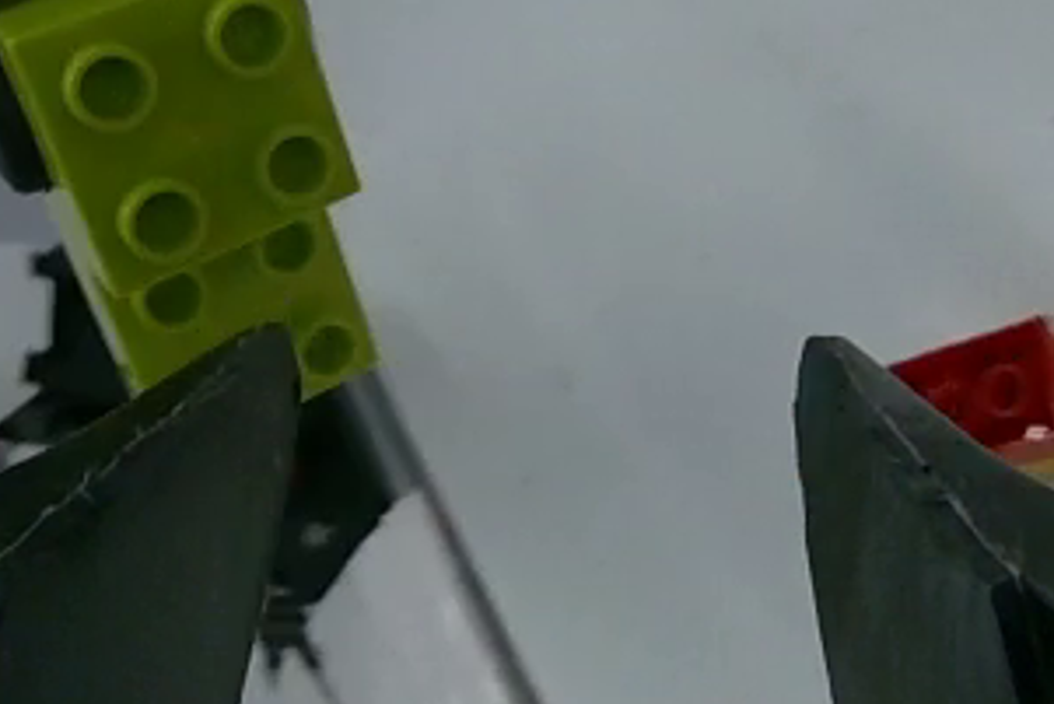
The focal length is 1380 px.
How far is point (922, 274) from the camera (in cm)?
42.6
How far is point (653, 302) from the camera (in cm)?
51.6
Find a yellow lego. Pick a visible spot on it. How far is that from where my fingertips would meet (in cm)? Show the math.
Where the fingertips would meet: at (542, 357), depth ≈ 14.9 cm
Yellow lego: at (162, 68), depth ≈ 15.4 cm
Ahead = object depth - fingertip depth = 15.4 - 14.9 = 0.5 cm
Right of the fingertips ≈ -4.3 cm
Down from the fingertips ≈ -3.2 cm
Distance = √(ahead² + right² + down²) = √(0.5² + (-4.3)² + (-3.2)²) = 5.4 cm
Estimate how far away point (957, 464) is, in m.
0.103
